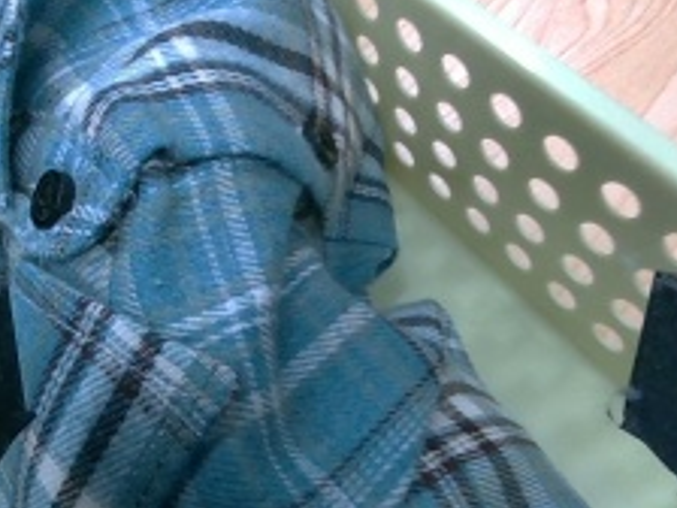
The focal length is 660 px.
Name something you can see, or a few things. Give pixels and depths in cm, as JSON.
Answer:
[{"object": "plaid shirt", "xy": [264, 385], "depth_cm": 10.0}, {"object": "basket", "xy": [539, 143], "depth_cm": 14.3}]

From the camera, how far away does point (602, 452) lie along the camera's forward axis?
0.178m

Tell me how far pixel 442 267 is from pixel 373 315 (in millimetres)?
84

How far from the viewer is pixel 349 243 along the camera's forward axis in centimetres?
18.8

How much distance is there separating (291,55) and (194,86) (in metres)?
0.030

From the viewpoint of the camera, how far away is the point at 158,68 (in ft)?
0.376

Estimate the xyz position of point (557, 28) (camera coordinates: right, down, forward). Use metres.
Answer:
(0.074, -0.077, 0.240)

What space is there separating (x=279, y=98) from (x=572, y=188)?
64 millimetres

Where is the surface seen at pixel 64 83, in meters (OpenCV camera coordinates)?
(-0.055, -0.034, 0.128)

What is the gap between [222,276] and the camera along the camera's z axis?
0.105m

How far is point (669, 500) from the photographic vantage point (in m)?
0.172

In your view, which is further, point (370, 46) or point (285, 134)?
point (370, 46)

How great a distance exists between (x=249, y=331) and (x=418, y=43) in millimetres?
88

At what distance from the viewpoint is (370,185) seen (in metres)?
0.194

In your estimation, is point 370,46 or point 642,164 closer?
point 642,164

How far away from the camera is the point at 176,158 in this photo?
0.106m

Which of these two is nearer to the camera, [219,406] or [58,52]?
[219,406]

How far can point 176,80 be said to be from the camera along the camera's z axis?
4.45 inches
